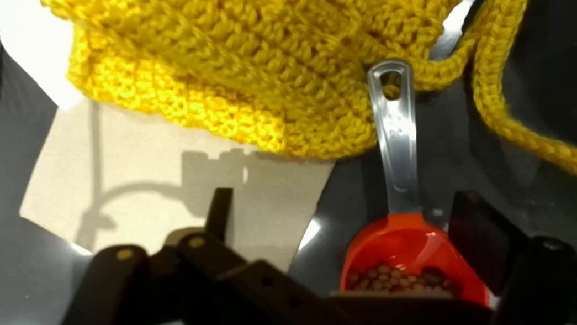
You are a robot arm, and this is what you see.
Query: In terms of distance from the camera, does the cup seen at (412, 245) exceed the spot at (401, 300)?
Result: Yep.
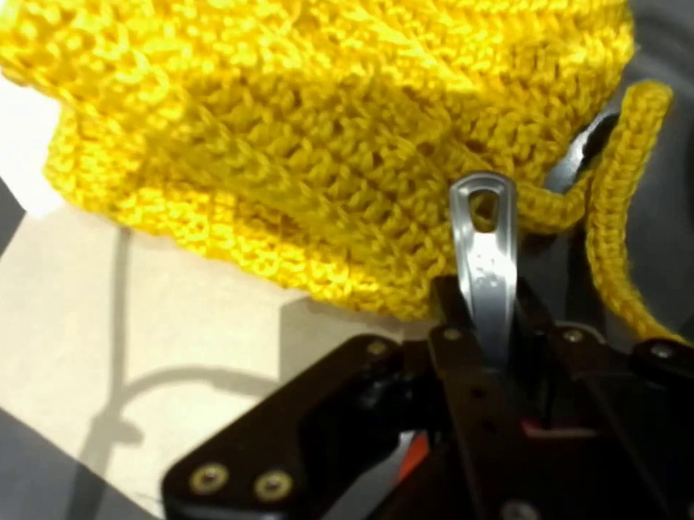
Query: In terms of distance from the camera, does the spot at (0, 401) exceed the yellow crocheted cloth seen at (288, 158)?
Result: Yep.
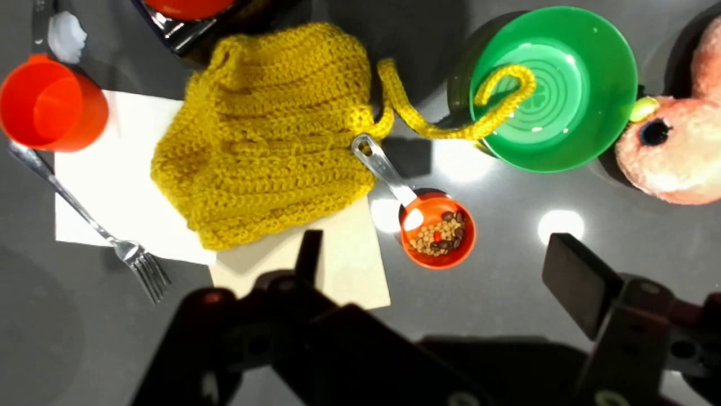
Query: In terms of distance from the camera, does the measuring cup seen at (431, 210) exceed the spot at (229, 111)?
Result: Yep.
